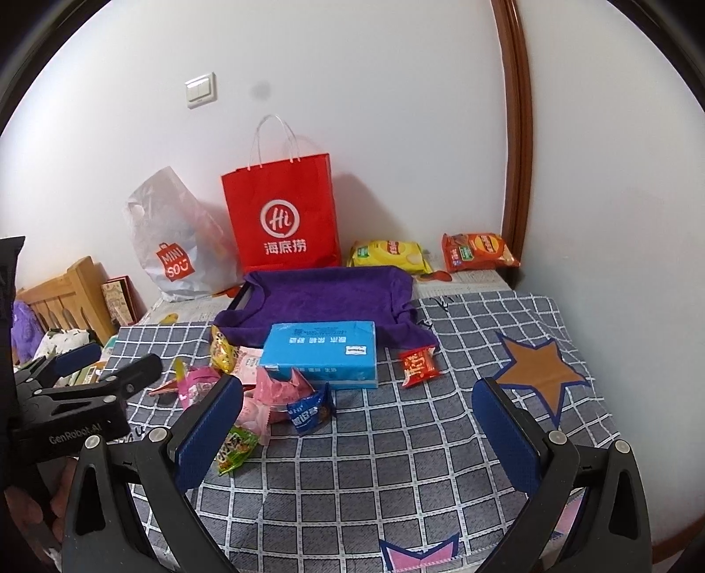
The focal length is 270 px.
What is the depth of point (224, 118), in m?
0.504
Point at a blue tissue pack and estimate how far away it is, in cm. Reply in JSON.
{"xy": [336, 353], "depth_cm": 34.2}
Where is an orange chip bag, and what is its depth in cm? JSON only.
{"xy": [478, 251], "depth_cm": 61.3}
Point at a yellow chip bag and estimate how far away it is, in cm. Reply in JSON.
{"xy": [375, 253], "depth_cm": 61.2}
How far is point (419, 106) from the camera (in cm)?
51.5
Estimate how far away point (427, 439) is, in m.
0.282
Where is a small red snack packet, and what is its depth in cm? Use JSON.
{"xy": [417, 362], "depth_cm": 36.5}
